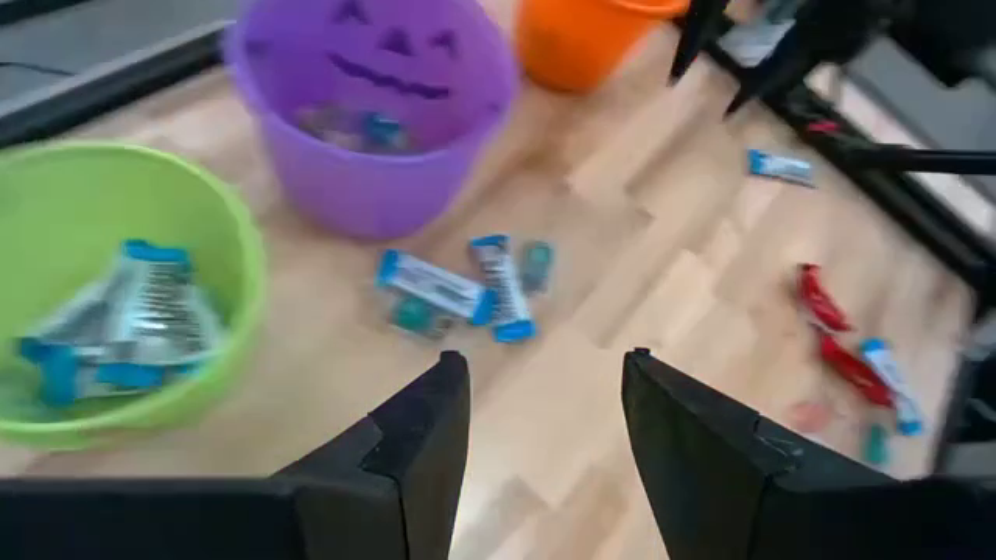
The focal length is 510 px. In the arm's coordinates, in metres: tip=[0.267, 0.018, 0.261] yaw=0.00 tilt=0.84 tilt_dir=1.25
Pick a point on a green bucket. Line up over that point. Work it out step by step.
Green bucket: at (91, 195)
Going straight down, the gripper lands at: (387, 474)
Gap right in the image ≈ -0.185 m
Gap up in the image ≈ 0.134 m
Image right, in the arm's axes = (cos(yaw), sin(yaw)) = (cos(0.00), sin(0.00)) = (1.000, 0.000)
Image up, in the arm's axes = (-sin(yaw), cos(yaw)) = (0.000, 1.000)
Move = gap right × image right + gap up × image up = -0.185 × (1.000, 0.000) + 0.134 × (0.000, 1.000) = (-0.185, 0.134) m
New position = tip + move = (0.267, 0.018) + (-0.185, 0.134) = (0.082, 0.152) m
Length of the move = √((-0.185)² + 0.134²) = 0.228 m
Lined up to begin with (within 0.02 m)? 0.228 ≥ 0.02, so no
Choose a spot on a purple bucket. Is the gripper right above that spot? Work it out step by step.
Purple bucket: at (406, 59)
Going straight down, the gripper lands at: (387, 474)
Gap right in the image ≈ -0.022 m (measured parallel to the ground, though from here the point appears right of the landing spot)
Gap up in the image ≈ 0.315 m
Image right, in the arm's axes = (cos(yaw), sin(yaw)) = (cos(0.00), sin(0.00)) = (1.000, 0.000)
Image up, in the arm's axes = (-sin(yaw), cos(yaw)) = (0.000, 1.000)
Move = gap right × image right + gap up × image up = -0.022 × (1.000, 0.000) + 0.315 × (0.000, 1.000) = (-0.022, 0.315) m
New position = tip + move = (0.267, 0.018) + (-0.022, 0.315) = (0.245, 0.333) m
Length of the move = √((-0.022)² + 0.315²) = 0.316 m
Lined up (within 0.02 m)? 0.316 ≥ 0.02, so no
